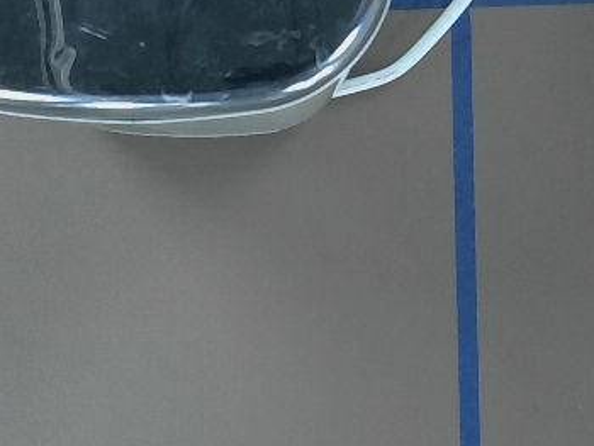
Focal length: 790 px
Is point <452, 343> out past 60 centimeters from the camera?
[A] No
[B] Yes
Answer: A
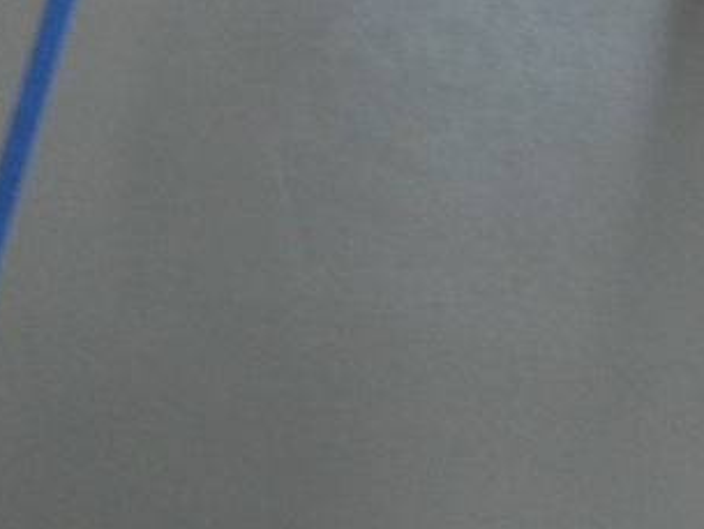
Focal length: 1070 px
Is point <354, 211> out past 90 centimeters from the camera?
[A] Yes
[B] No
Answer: B
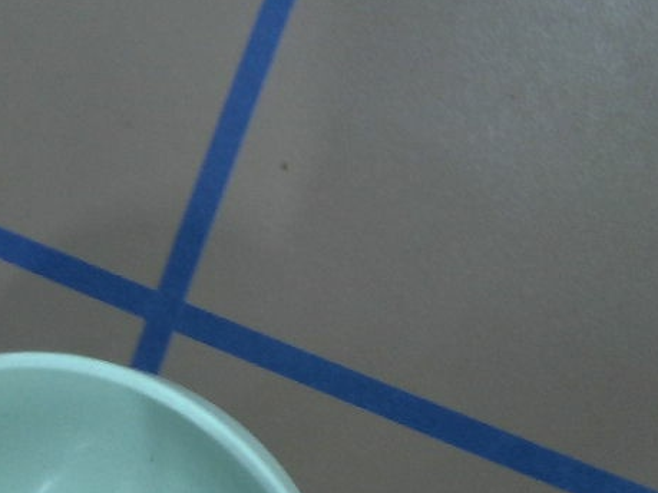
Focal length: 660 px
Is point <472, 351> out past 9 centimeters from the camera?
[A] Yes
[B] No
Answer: A
